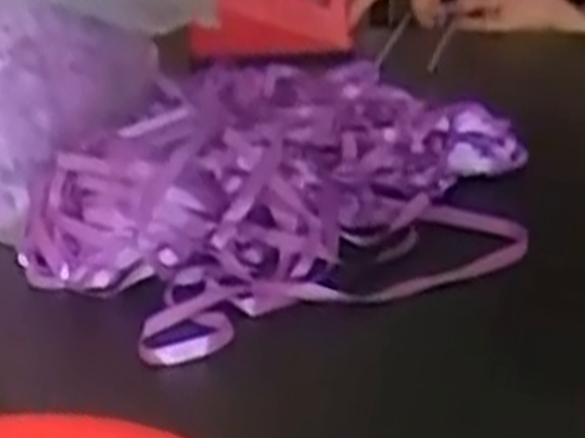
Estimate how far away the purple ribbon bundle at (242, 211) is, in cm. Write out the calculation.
Edge pixels: (20, 266), (508, 121)
True size ≈ 32.9 cm
Apparent size = √((508 - 20)² + (266 - 121)²) = 509 px
Focal length ≈ 1270 px
Depth = focal length × true size / apparent size = 1270 × 32.9 / 509 = 82.1 cm
